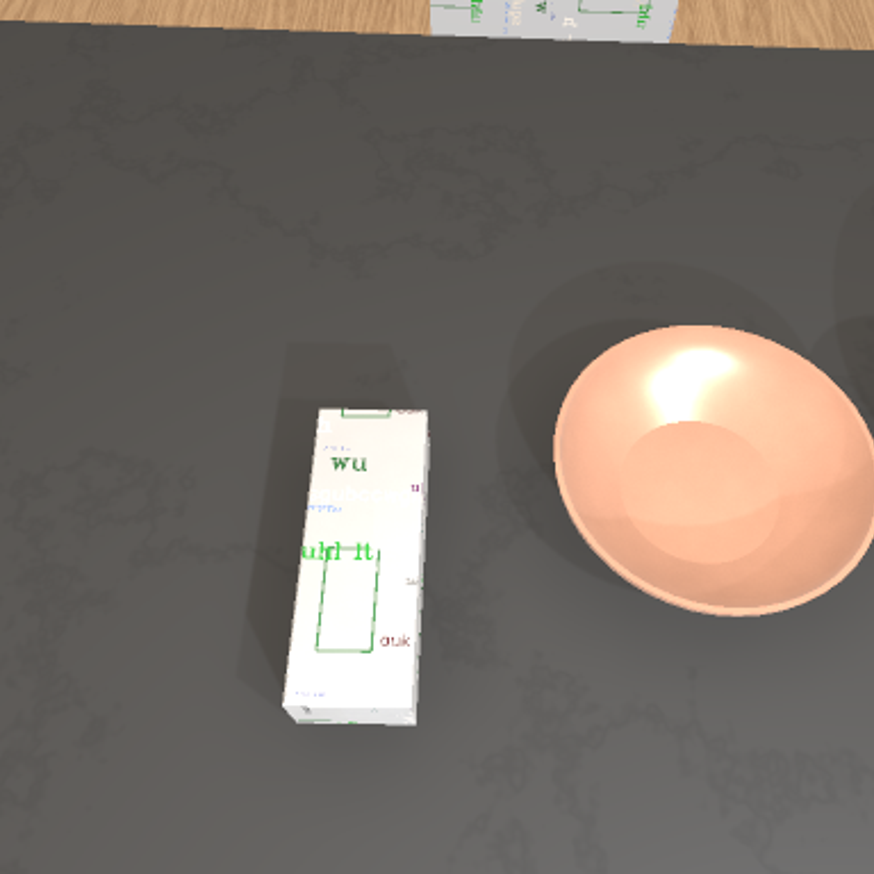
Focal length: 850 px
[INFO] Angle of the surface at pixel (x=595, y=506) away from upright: 52°
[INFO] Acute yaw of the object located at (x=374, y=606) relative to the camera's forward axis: 6°
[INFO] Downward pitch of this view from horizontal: 60°
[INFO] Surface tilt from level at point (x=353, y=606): 0°
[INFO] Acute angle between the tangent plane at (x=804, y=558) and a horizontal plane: 39°
